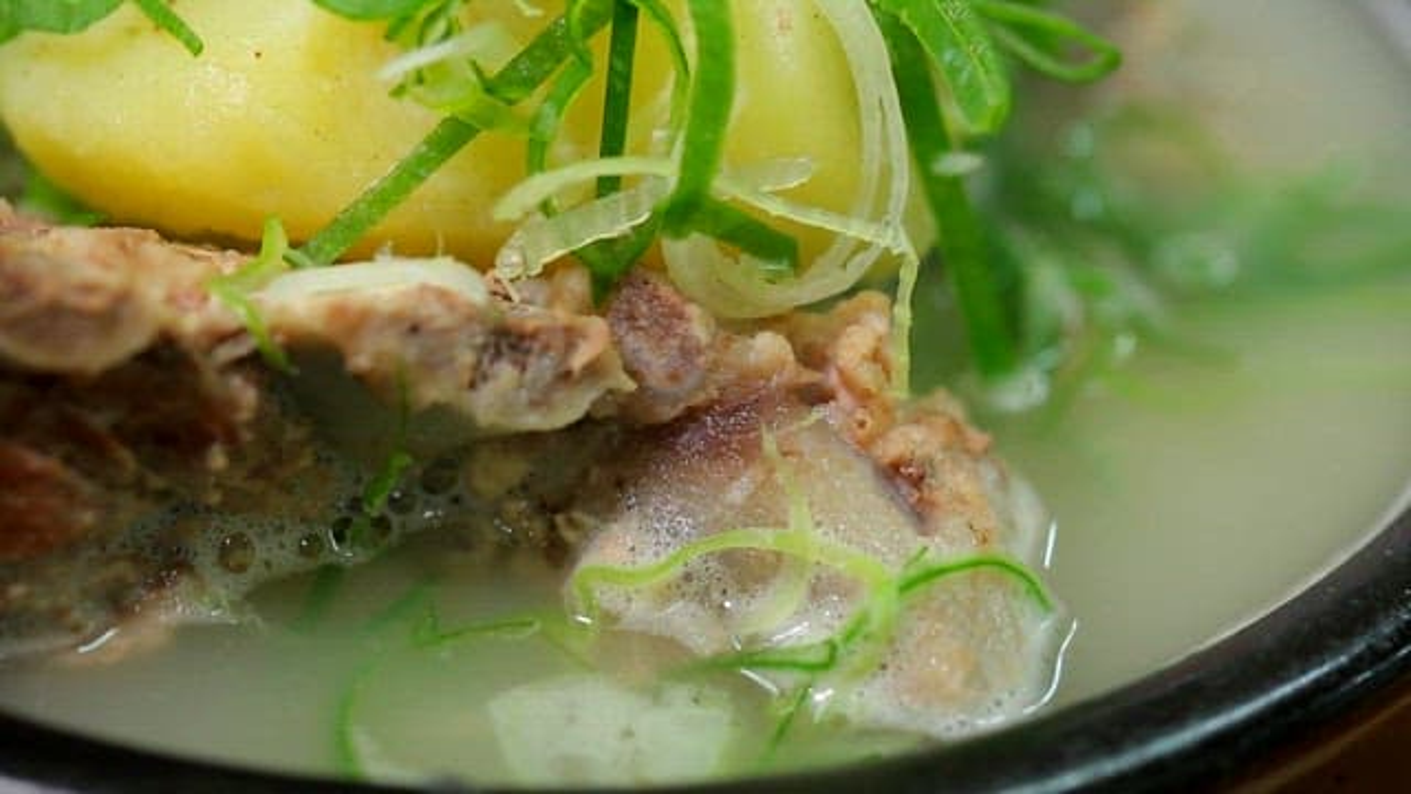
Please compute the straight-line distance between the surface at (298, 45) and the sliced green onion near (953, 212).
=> They're about 5.8 cm apart.
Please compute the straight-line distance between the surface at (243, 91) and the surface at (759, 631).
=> They're about 5.6 cm apart.
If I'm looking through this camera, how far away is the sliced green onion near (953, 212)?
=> 22.3 cm, roughly.
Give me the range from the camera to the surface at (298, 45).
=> It's about 20.0 cm away.
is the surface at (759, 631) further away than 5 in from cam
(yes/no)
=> yes
